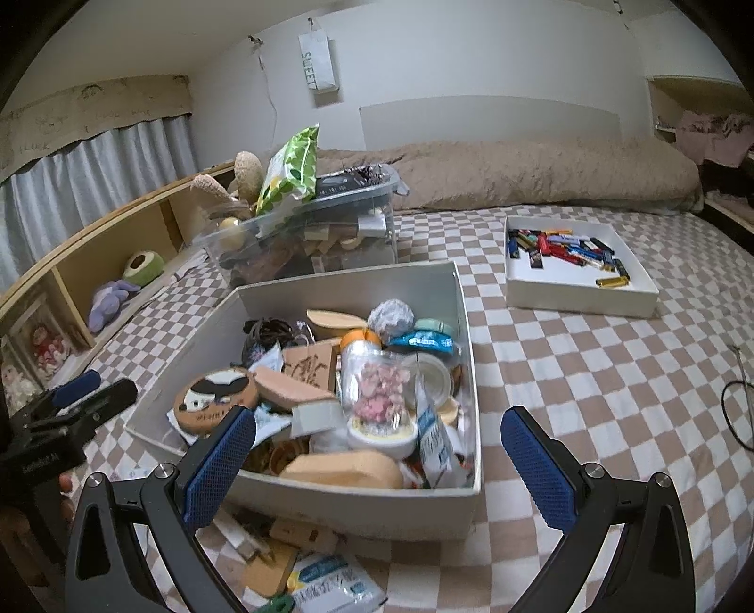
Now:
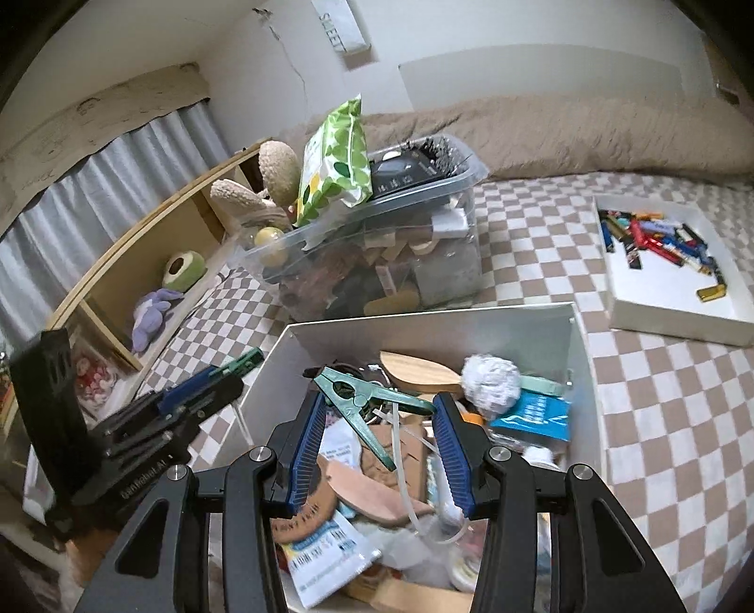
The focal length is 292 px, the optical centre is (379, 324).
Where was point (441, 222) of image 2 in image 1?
[365, 222]
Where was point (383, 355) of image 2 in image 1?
[309, 311]
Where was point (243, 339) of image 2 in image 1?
[192, 323]
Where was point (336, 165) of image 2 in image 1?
[292, 171]
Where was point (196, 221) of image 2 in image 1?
[160, 227]
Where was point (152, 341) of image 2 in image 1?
[107, 324]
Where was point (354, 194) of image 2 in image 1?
[301, 190]
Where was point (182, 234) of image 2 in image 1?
[145, 239]
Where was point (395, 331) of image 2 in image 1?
[320, 291]
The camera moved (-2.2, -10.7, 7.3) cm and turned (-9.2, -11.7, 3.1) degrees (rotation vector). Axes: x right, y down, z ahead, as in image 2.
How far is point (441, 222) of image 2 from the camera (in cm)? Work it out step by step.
Match in image 1: (365, 222)
Lens distortion: small
Without the rotation = (365, 222) rotated by (9.2, 11.7, -3.1) degrees = (419, 164)
Shift in y = 164 - 222 = -58 px
Pixels from centre = 164 - 324 = -160 px
Depth = (focal length · move down - pixels from centre · move ahead) / shift = (292 · (-10.7) - (-160) · 7.3) / (-58) = (-3124.4 - (-1168)) / (-58) = -1956.4 / (-58) = 33.7 cm
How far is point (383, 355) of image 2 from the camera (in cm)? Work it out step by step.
Match in image 1: (309, 311)
Lens distortion: small
Without the rotation = (309, 311) rotated by (9.2, 11.7, -3.1) degrees = (367, 266)
Shift in y = 266 - 355 = -89 px
Pixels from centre = 266 - 324 = -58 px
Depth = (focal length · move down - pixels from centre · move ahead) / shift = (292 · (-10.7) - (-58) · 7.3) / (-89) = (-3124.4 - (-423.4)) / (-89) = -2701 / (-89) = 30.3 cm
